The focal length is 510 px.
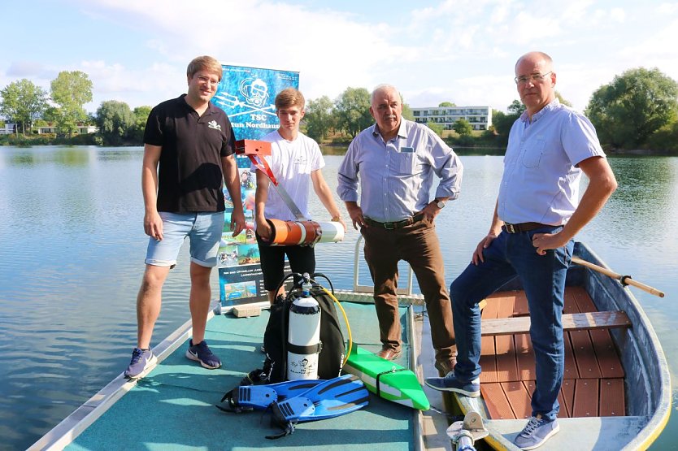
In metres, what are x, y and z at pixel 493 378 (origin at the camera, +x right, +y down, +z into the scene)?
(1.10, 1.09, 3.62)

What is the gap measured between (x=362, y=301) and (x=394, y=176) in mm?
2049

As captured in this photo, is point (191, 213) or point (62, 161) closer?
point (191, 213)

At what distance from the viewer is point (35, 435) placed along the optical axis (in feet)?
12.2

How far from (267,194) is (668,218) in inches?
539

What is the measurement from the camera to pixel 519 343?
4059 millimetres

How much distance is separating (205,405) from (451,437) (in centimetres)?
141

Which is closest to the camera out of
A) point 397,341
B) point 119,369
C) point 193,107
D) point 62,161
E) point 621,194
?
point 193,107

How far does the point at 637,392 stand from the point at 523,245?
4.61 ft

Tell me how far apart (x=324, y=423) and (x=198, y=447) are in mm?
676

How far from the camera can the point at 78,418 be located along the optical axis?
2771 millimetres

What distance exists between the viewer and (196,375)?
341 cm

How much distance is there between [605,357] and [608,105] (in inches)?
1977

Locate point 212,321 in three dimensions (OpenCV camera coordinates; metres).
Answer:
(-1.13, 0.86, 4.57)

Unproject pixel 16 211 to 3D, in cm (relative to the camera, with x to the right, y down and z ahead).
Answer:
(-864, -37, 1365)

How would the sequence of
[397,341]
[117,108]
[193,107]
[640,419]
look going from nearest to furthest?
[640,419], [193,107], [397,341], [117,108]

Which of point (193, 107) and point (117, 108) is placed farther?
point (117, 108)

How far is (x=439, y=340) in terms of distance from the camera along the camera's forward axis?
3.51m

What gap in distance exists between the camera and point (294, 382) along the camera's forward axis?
3.07m

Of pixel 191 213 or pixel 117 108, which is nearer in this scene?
pixel 191 213

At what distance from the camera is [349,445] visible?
8.52ft

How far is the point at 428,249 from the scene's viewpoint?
347 cm

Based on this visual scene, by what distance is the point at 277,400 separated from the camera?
2.91 metres
